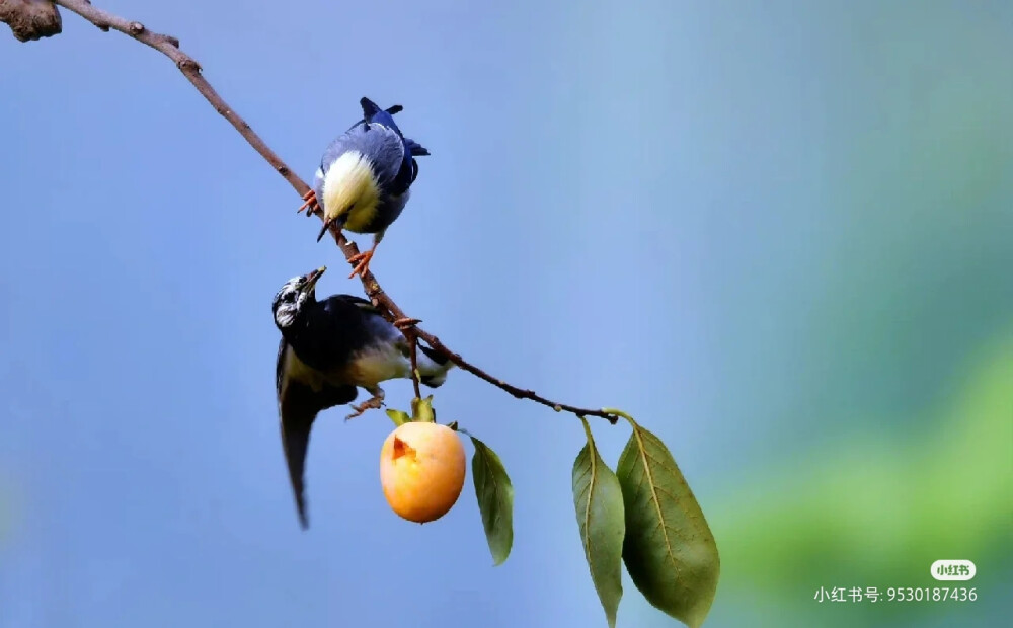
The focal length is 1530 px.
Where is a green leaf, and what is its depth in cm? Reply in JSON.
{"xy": [493, 499], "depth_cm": 92.0}
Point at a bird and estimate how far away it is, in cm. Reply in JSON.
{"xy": [334, 364], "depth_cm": 94.7}
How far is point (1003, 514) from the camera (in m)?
1.280
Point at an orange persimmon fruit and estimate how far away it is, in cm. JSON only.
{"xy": [421, 470], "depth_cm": 83.0}
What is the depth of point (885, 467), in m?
1.289
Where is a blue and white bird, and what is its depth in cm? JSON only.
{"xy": [366, 178], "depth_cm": 103.1}
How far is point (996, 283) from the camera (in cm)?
129.6
